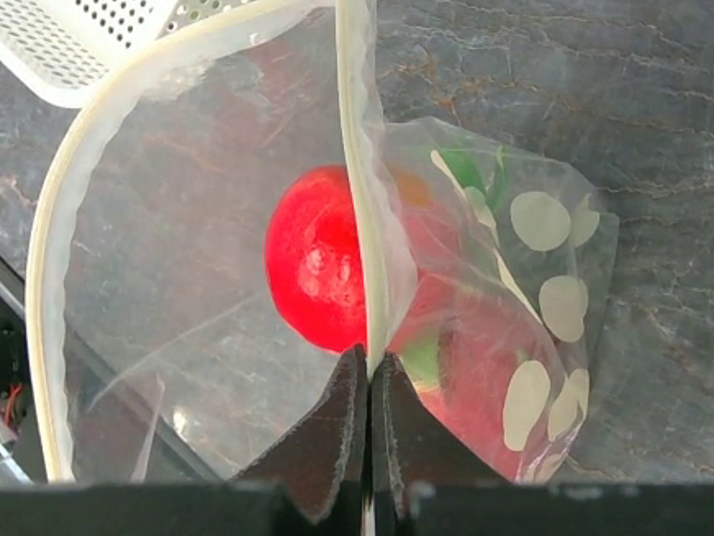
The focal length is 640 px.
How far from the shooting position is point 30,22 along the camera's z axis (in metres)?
0.490

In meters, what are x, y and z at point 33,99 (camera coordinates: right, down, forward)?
(-0.274, -0.143, 0.552)

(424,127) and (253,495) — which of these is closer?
(253,495)

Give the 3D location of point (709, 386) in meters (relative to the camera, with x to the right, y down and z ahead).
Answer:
(0.173, 0.058, 0.305)

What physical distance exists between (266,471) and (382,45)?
0.352 m

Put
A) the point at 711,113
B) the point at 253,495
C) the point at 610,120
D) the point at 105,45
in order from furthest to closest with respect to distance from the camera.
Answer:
the point at 105,45, the point at 610,120, the point at 711,113, the point at 253,495

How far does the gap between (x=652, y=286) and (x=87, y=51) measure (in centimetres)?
42.9

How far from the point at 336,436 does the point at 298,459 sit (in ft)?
0.033

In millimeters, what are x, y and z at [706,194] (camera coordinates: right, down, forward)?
(172, -36, 307)

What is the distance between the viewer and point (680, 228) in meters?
0.313

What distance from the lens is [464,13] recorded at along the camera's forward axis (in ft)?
1.207

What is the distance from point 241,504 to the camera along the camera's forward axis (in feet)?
0.111

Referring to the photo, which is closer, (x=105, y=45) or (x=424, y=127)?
(x=424, y=127)

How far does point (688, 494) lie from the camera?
3.3 cm

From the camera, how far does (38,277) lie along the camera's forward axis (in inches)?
7.71

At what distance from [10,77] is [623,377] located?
1.804ft

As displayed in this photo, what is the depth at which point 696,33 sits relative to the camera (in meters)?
0.309

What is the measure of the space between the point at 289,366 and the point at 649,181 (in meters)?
0.245

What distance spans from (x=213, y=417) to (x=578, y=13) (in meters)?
0.346

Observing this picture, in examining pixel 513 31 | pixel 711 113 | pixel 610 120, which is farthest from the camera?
pixel 513 31

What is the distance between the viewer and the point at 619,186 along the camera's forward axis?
326mm

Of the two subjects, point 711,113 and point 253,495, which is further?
point 711,113

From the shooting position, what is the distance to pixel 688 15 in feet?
1.022
